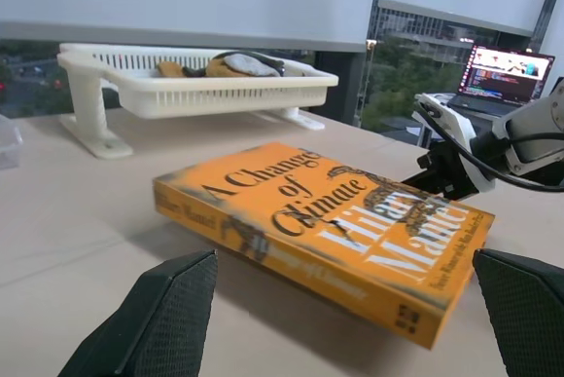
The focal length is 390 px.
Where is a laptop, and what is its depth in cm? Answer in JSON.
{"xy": [506, 72], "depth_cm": 135.6}
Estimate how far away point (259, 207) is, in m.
0.284
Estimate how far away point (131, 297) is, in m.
0.072
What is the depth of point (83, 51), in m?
0.575
